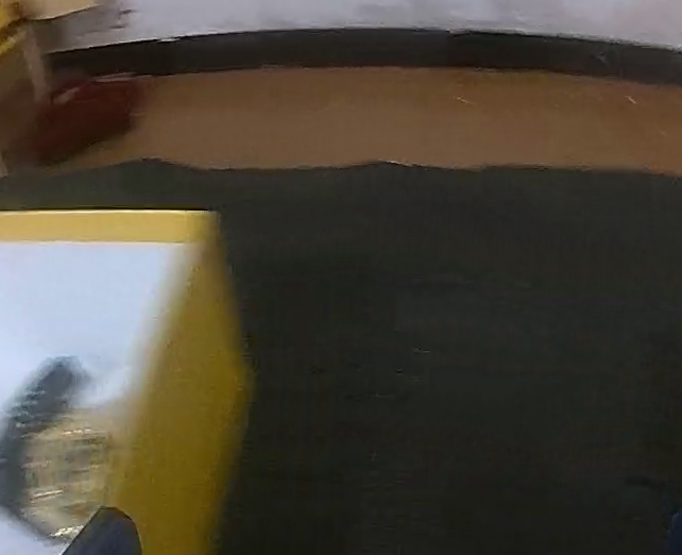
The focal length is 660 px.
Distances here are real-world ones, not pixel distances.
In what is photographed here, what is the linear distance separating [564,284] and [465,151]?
0.951 metres

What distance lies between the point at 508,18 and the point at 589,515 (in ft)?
4.633

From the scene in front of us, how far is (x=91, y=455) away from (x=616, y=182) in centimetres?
38.3

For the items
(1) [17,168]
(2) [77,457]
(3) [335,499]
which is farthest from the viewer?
(1) [17,168]

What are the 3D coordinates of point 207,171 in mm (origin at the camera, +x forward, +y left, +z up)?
(473, 99, 79)

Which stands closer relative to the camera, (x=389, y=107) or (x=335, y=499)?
(x=335, y=499)

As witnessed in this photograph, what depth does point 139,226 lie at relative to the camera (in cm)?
26.5

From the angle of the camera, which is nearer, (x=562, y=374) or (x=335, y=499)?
(x=335, y=499)

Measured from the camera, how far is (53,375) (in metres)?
0.305

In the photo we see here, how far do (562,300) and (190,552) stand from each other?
9.52 inches

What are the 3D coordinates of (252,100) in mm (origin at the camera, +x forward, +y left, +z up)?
(1467, 209, 410)

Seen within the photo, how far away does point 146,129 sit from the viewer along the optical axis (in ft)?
4.652

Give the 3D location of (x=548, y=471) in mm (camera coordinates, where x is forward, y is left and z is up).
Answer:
(278, -94, -88)

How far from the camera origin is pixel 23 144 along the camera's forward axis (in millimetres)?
1324

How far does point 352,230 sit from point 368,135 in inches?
37.77

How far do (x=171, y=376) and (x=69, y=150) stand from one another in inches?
51.74

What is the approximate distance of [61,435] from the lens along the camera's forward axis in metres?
0.250

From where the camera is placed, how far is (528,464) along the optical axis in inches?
11.08

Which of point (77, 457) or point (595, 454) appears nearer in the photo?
point (77, 457)

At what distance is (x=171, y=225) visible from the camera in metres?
0.262

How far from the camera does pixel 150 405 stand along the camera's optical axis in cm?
19.0

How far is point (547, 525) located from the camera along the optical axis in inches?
10.17

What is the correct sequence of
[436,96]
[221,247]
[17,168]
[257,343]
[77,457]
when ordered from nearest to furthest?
[77,457]
[257,343]
[221,247]
[17,168]
[436,96]
